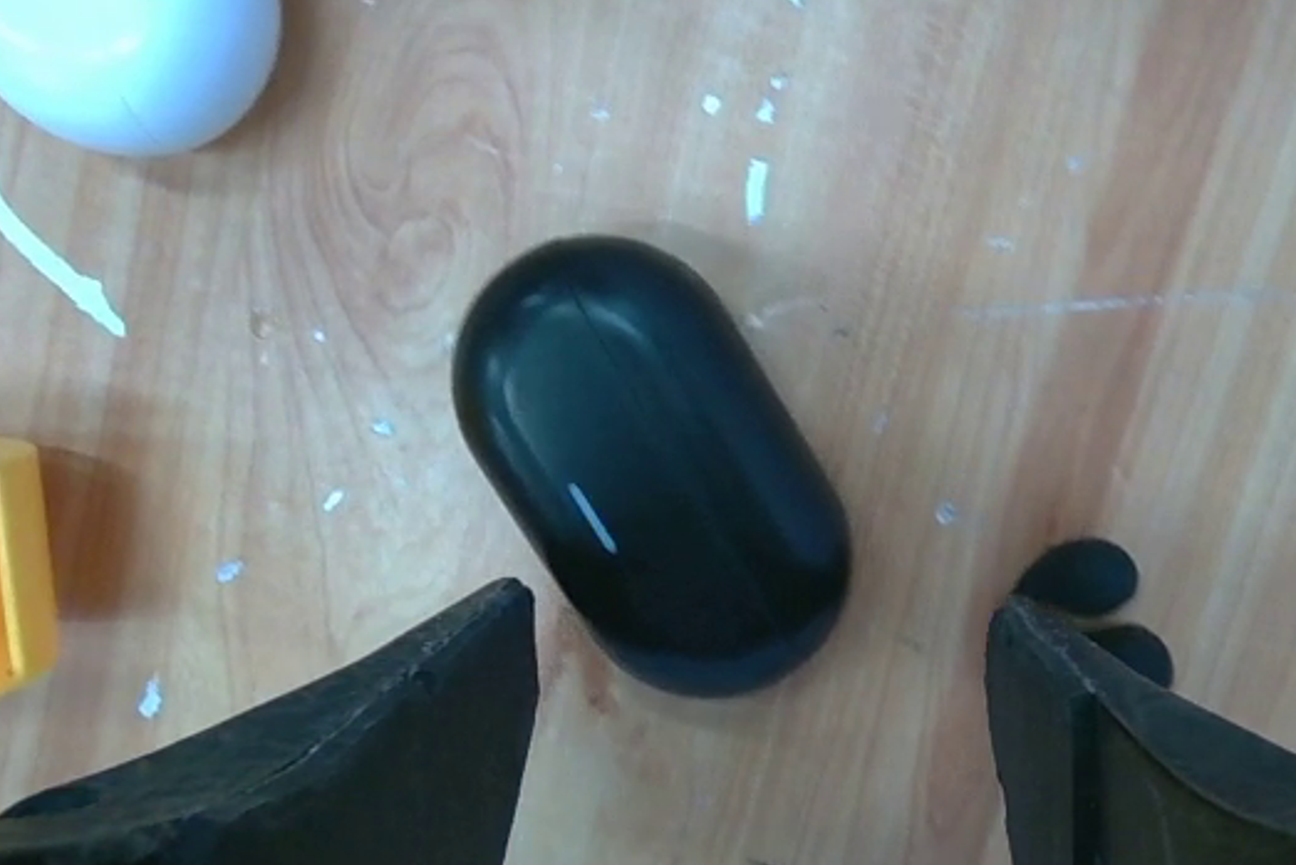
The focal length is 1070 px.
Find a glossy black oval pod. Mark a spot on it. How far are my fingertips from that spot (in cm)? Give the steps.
Where the fingertips would meet: at (757, 616), depth ~ 14.9 cm
Glossy black oval pod: at (638, 449), depth ~ 13.3 cm
Forward = object depth - fingertip depth = 13.3 - 14.9 = -1.6 cm
Right of the fingertips ~ -1.4 cm
Down from the fingertips ~ -2.3 cm
Distance = sqrt(forward**2 + right**2 + down**2) = sqrt((-1.6)**2 + (-1.4)**2 + (-2.3)**2) = 3.1 cm
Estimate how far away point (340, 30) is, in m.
0.148
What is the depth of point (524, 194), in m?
0.152
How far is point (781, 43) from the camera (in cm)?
14.7
